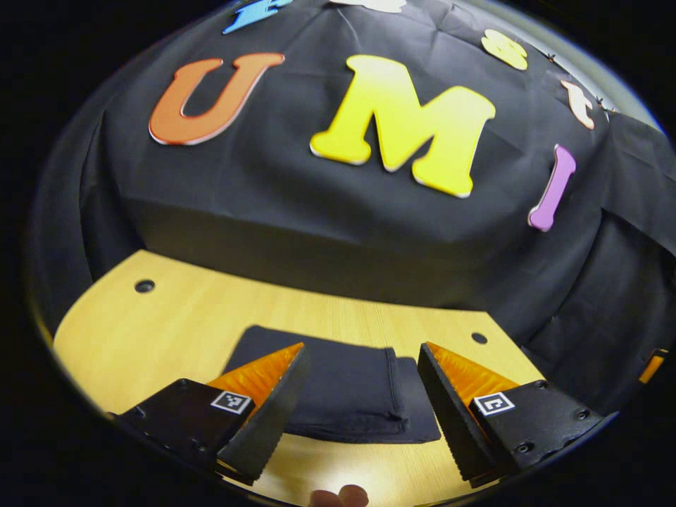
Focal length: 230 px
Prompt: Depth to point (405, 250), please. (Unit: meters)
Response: 0.464 m.

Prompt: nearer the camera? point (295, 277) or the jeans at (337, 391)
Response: The jeans at (337, 391).

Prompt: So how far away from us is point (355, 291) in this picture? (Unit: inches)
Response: 20.6 in.

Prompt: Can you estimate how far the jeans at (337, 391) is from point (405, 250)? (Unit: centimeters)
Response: 34.0 cm.

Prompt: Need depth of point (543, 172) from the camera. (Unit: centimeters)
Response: 37.3 cm.

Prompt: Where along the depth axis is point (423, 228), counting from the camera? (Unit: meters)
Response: 0.440 m.

